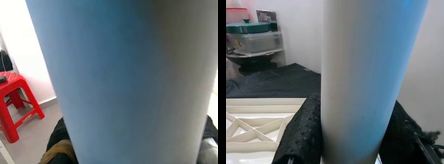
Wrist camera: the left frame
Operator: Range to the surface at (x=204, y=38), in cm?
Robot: Depth: 4.1 cm.
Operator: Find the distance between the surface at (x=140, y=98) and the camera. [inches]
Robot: About 1.8 in from the camera.
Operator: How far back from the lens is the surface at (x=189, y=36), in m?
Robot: Roughly 0.040 m from the viewpoint.
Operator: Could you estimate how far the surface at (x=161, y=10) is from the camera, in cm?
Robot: Maybe 3.7 cm.
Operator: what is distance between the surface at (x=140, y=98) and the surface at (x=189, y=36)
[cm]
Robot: The distance is about 2.0 cm.
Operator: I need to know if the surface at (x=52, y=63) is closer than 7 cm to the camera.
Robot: yes
